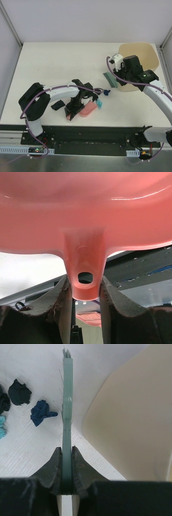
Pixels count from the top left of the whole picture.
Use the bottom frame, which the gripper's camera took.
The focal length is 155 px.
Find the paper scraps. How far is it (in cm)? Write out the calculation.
Pixel: (19, 392)
Edges: (9, 388), (29, 399)
Size in the image = sqrt((29 - 9)^2 + (399 - 388)^2) = 23 px
True size: about 4.2 cm
Distance from the camera = focal length * true size / size in the image = 155 * 4.2 / 23 = 28.3 cm
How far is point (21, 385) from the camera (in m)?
0.297
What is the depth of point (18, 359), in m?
0.304
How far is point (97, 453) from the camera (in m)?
0.351
